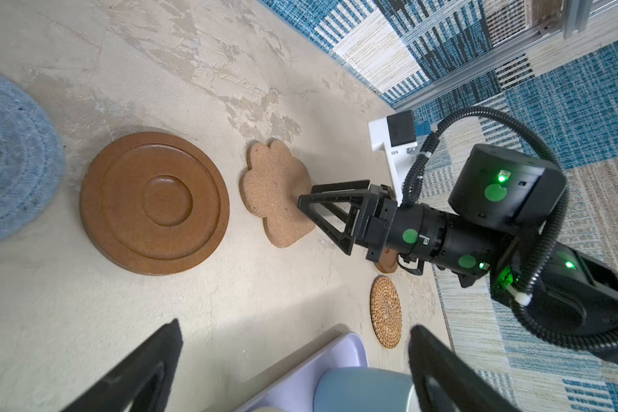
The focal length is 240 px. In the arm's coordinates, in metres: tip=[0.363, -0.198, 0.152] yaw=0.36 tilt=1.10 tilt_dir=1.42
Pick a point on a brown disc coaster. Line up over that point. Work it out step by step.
Brown disc coaster: at (153, 192)
Where the gripper would land: (167, 329)
Error right in the picture ≈ -0.032 m
Error up in the picture ≈ 0.093 m
Picture right, in the arm's axes = (cos(yaw), sin(yaw)) = (cos(0.36), sin(0.36)) = (0.936, 0.352)
Picture up, in the arm's axes = (-sin(yaw), cos(yaw)) = (-0.352, 0.936)
Move = error right * picture right + error up * picture up = -0.032 * (0.936, 0.352) + 0.093 * (-0.352, 0.936) = (-0.063, 0.076) m
Target = tip + move = (0.363, -0.198) + (-0.063, 0.076) = (0.300, -0.122) m
Length of the move = sqrt((-0.063)^2 + 0.076^2) = 0.099 m
Lined up before moving (within 0.02 m)? 0.099 >= 0.02, so no
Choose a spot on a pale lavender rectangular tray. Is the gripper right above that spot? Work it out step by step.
Pale lavender rectangular tray: at (289, 395)
Where the gripper would land: (167, 329)
Error right in the picture ≈ 0.128 m
Error up in the picture ≈ -0.060 m
Picture right, in the arm's axes = (cos(yaw), sin(yaw)) = (cos(0.36), sin(0.36)) = (0.936, 0.352)
Picture up, in the arm's axes = (-sin(yaw), cos(yaw)) = (-0.352, 0.936)
Move = error right * picture right + error up * picture up = 0.128 * (0.936, 0.352) + (-0.060) * (-0.352, 0.936) = (0.141, -0.011) m
Target = tip + move = (0.363, -0.198) + (0.141, -0.011) = (0.504, -0.209) m
Length of the move = sqrt(0.141^2 + (-0.011)^2) = 0.141 m
Lined up (within 0.02 m)? 0.141 >= 0.02, so no
